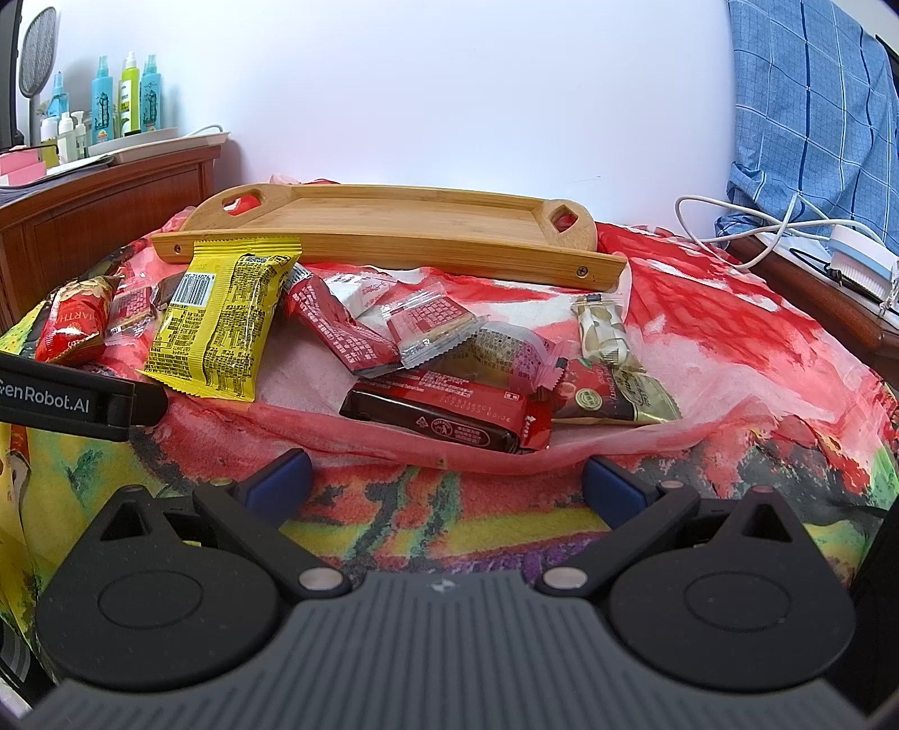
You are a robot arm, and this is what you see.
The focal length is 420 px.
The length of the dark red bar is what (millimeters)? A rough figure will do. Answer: My estimate is 78 mm.
